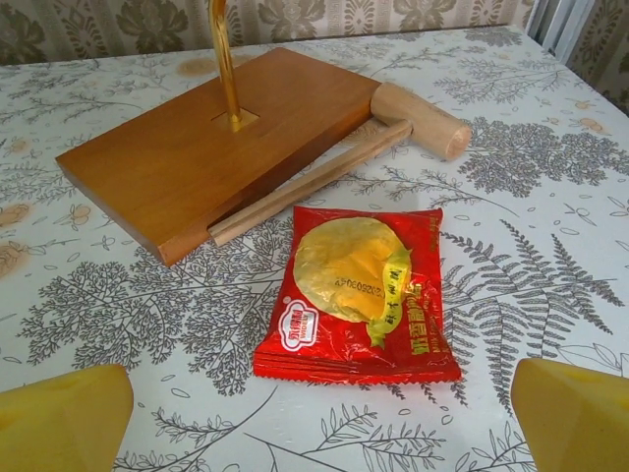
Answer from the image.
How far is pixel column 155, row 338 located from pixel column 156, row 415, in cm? ~3.6 cm
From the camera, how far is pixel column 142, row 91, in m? I'd say 0.338 m.
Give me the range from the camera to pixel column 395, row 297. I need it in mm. It's roughly 183 mm from the lens.
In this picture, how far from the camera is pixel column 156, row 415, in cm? About 15.8 cm.
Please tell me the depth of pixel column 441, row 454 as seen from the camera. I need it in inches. Looks like 5.7 in.
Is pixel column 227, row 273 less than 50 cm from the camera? yes
